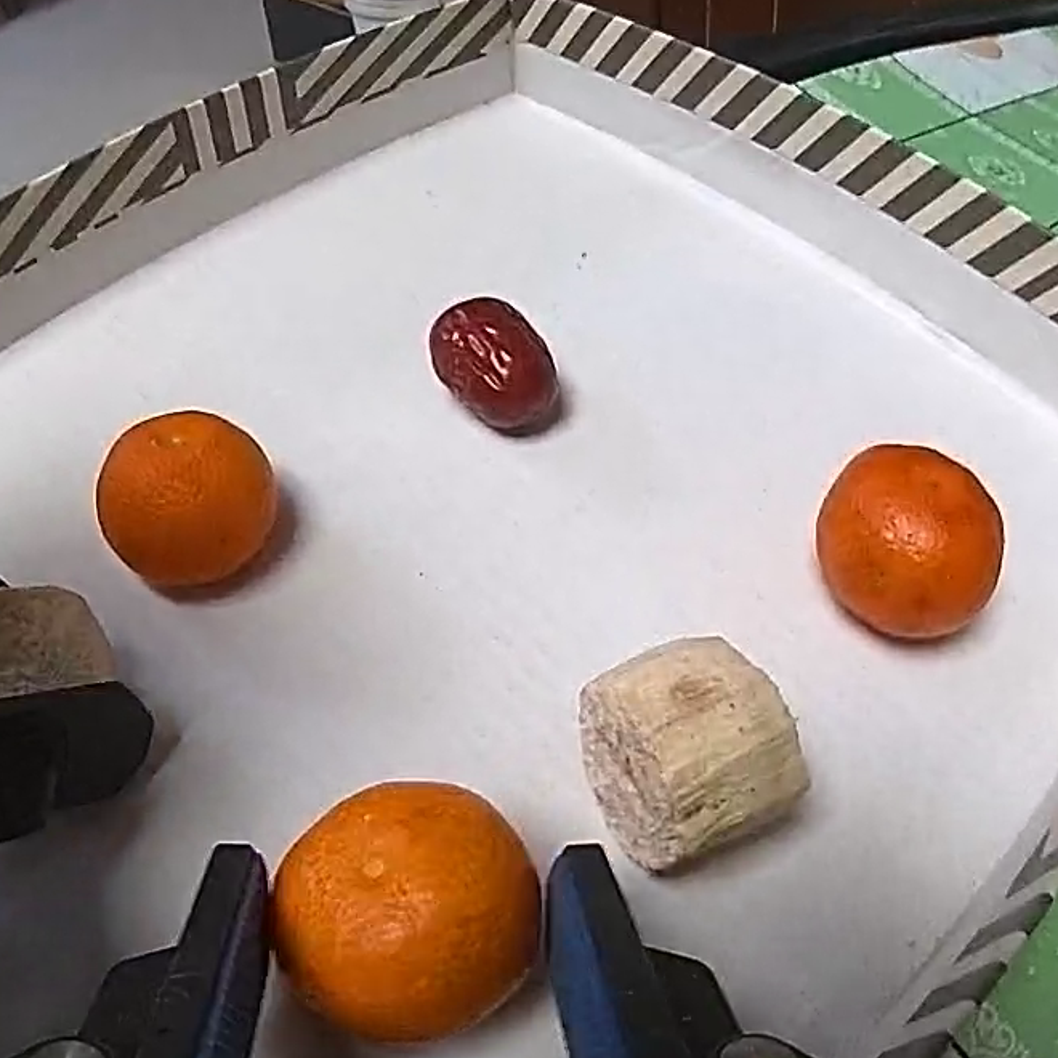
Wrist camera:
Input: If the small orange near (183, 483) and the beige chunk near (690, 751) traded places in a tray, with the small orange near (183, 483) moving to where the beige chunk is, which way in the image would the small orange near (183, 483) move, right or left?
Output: Right
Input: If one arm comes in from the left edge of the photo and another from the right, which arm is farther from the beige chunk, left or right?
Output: Left
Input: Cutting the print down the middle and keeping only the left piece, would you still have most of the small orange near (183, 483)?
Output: Yes
